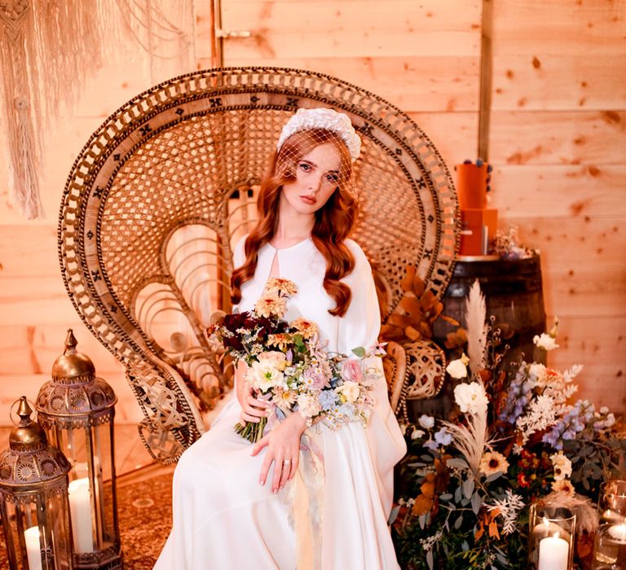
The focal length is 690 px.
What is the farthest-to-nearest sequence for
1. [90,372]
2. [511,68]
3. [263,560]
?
1. [511,68]
2. [90,372]
3. [263,560]

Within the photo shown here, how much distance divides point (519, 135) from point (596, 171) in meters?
0.40

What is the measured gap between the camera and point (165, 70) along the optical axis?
2.64 metres

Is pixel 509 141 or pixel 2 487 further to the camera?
pixel 509 141

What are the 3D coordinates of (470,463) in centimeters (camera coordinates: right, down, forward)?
(46, 53, 201)

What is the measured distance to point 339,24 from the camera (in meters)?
2.87

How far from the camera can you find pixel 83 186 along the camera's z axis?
207 centimetres

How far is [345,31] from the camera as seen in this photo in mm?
2879

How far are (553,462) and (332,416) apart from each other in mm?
765

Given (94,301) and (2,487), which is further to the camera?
(94,301)

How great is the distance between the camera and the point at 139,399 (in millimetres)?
2029

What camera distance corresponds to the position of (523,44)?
9.66 ft

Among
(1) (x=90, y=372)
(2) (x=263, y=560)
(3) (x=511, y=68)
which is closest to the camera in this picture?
(2) (x=263, y=560)

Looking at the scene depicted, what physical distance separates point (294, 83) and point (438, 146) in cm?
85

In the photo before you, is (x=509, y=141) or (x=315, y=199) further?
(x=509, y=141)

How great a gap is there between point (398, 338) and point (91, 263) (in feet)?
3.35

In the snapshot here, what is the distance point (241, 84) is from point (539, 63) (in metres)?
1.46

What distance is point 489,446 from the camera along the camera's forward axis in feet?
6.51

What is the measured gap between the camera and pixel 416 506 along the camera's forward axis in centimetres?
196

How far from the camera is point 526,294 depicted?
7.88ft

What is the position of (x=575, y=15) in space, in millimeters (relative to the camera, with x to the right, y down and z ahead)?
(1124, -1152, 2934)

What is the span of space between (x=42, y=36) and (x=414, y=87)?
1.52m

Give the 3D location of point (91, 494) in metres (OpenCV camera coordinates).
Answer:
(-0.64, 0.61, 1.98)
